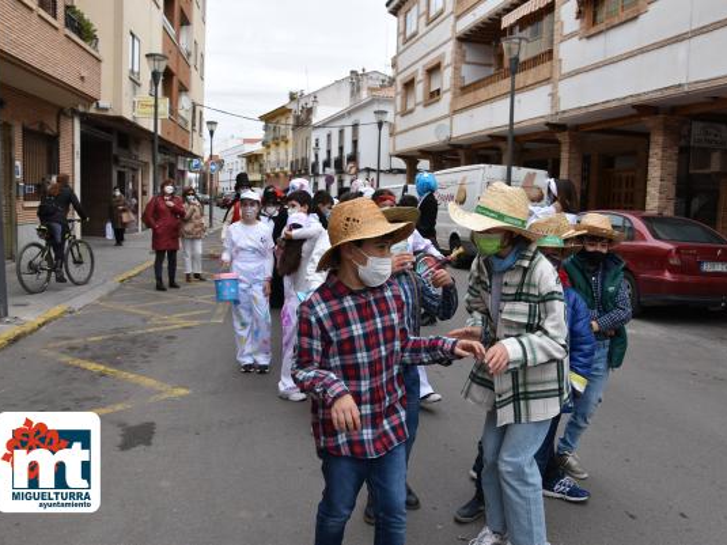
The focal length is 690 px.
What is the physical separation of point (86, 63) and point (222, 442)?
483 inches

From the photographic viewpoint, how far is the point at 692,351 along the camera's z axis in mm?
8038

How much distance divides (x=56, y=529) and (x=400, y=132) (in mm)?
27717

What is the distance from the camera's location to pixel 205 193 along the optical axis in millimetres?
66426

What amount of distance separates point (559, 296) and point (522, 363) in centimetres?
33

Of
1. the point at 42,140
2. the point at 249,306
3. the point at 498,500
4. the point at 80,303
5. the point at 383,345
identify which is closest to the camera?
the point at 383,345

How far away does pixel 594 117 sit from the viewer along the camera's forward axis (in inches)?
636

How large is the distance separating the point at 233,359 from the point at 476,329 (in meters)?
4.48

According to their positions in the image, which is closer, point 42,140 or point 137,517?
point 137,517

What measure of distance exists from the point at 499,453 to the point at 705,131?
45.8ft

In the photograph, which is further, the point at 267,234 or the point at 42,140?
the point at 42,140

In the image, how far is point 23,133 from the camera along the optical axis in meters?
14.7

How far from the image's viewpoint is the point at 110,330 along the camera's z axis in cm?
833

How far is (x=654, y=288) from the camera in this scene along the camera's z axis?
31.6ft

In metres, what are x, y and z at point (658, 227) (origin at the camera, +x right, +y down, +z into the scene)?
(4.39, -0.67, 10.14)

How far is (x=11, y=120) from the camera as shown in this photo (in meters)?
13.8

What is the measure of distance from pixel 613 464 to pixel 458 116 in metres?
20.4

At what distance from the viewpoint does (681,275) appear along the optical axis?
30.9 ft

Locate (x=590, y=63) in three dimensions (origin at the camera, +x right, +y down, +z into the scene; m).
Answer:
(5.25, -4.84, 15.77)

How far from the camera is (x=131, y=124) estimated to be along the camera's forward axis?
67.7 feet

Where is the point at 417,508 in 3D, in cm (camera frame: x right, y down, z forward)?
(29, 125, 364)

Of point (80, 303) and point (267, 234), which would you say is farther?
point (80, 303)

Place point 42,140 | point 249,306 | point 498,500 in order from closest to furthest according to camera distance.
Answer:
point 498,500
point 249,306
point 42,140
